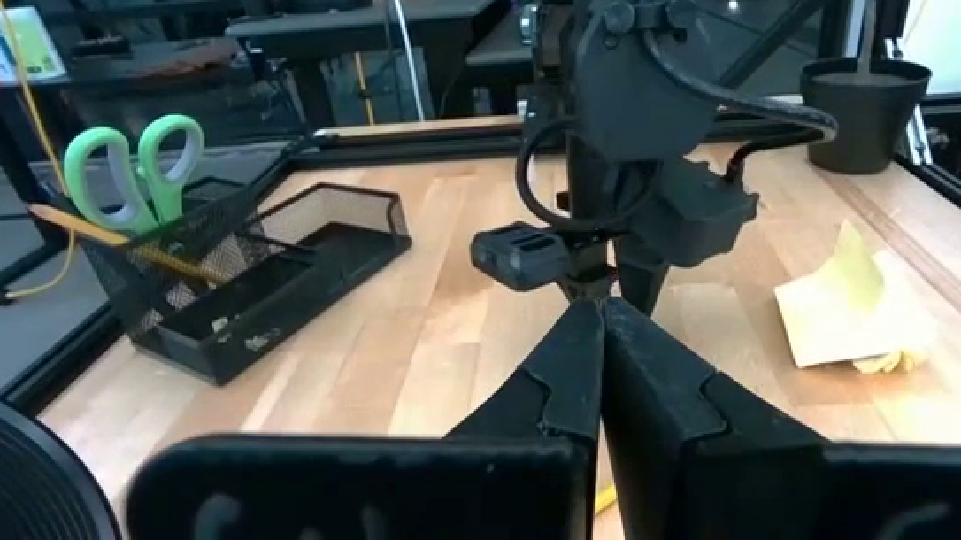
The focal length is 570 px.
[INFO] breadth of the organizer at (220, 282) (inches): 4.6
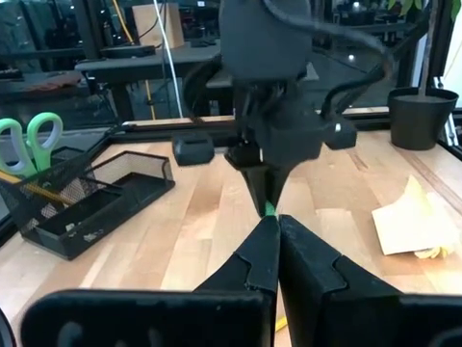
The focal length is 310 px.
[INFO] breadth of the green handle at (41, 148) (inches): 1.4
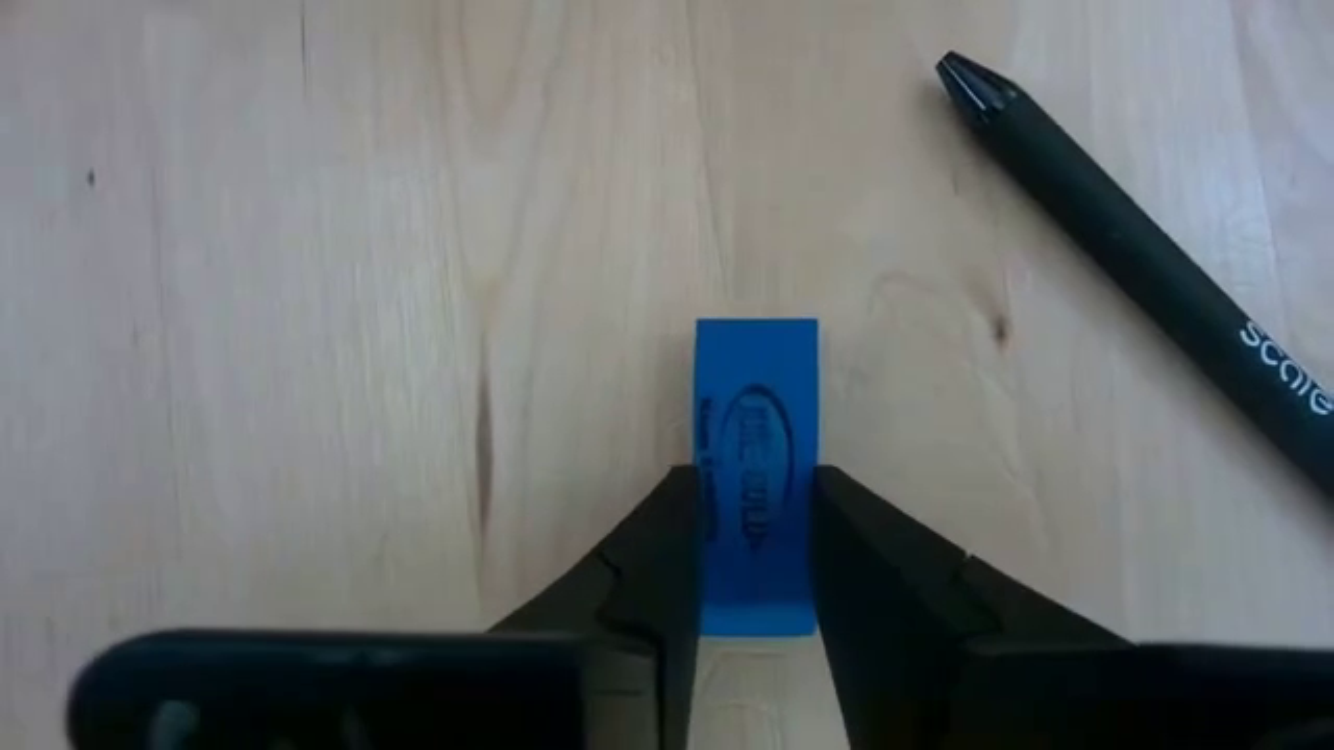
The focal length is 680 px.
[INFO] breadth of the small blue eraser (inches): 0.6
